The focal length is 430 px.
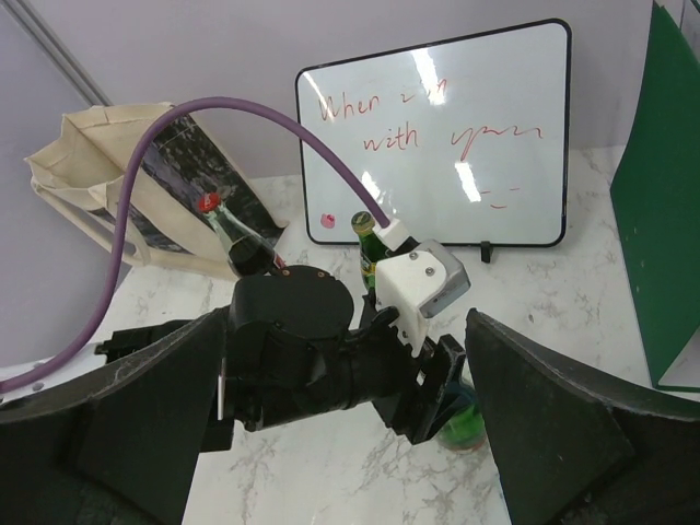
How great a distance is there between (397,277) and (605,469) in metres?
0.229

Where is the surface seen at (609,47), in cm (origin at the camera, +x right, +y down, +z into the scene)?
(37.0, -30.5, 59.7)

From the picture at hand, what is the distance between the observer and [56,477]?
6.7 centimetres

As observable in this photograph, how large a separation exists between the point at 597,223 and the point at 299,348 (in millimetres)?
568

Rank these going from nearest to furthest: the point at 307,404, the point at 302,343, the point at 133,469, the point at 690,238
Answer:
the point at 133,469, the point at 302,343, the point at 307,404, the point at 690,238

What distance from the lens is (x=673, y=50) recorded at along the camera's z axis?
40.9cm

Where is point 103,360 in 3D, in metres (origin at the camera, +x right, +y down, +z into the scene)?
(-0.154, 0.061, 0.268)

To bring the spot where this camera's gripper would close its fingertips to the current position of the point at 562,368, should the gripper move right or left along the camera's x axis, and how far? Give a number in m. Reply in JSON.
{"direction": "right", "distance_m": 0.048}

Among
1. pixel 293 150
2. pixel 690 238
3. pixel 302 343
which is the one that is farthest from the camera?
pixel 293 150

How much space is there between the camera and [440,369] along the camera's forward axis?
0.306m

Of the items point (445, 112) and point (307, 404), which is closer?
point (307, 404)

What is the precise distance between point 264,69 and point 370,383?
2.161 feet

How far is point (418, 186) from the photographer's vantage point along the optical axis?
66.6 centimetres

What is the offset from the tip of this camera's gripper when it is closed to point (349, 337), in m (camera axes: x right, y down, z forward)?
(0.003, 0.033, 0.164)

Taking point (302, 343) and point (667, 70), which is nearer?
point (302, 343)

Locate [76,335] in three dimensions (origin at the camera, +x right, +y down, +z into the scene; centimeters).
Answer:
(-57.2, 15.1, 89.1)

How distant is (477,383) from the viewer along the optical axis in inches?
5.26

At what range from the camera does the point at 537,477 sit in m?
0.091

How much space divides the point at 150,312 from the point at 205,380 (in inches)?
30.96

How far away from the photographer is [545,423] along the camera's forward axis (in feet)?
0.284

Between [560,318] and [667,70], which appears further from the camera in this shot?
[560,318]

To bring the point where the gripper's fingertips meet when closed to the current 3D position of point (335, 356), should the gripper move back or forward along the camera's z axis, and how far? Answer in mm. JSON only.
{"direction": "forward", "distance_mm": 100}

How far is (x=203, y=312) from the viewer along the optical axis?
2.578 feet

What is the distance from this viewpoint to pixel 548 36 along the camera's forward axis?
548 mm

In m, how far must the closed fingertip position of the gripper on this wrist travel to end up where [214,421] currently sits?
0.152

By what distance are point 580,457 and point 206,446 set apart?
0.244 metres

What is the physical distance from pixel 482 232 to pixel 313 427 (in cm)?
37.0
